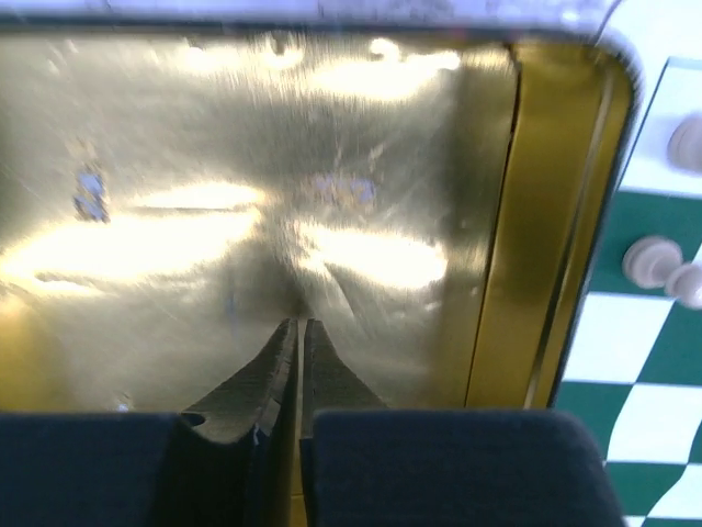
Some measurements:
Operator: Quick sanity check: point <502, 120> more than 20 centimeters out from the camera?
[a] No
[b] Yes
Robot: [a]
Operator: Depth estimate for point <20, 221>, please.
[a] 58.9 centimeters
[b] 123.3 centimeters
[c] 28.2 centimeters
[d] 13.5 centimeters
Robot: [d]
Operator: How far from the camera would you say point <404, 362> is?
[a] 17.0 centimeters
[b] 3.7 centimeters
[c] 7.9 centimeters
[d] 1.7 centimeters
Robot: [a]
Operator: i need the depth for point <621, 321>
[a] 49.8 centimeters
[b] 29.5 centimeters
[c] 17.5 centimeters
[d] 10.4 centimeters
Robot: [c]
